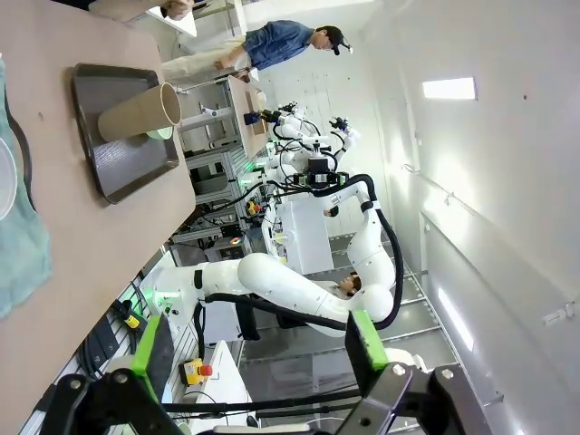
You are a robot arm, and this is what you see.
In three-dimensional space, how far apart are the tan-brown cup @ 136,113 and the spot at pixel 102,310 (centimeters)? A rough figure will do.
around 36 cm
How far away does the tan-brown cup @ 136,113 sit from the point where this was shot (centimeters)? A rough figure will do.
around 54 cm
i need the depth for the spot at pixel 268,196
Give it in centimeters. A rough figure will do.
around 269 cm
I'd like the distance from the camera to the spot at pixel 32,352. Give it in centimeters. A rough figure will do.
around 32 cm
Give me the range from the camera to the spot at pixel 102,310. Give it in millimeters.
around 509 mm
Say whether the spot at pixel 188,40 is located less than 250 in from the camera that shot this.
yes
